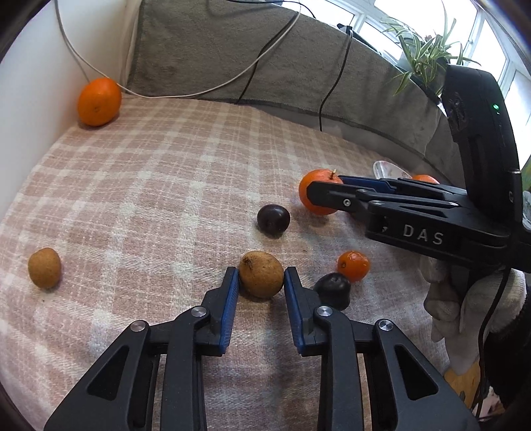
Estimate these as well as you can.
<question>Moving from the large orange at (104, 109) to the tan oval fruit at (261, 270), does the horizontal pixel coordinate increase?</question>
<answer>yes</answer>
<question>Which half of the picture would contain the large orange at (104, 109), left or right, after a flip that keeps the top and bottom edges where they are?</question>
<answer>right</answer>
